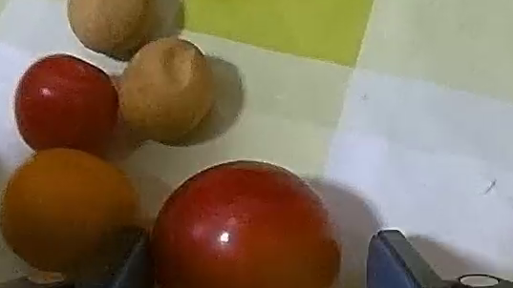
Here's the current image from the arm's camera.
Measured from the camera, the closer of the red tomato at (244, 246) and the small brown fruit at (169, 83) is the red tomato.
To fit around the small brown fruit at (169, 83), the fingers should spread 25 millimetres.
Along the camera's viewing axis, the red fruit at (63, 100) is 176 millimetres out.
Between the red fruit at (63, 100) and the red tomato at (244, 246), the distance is 74 millimetres.
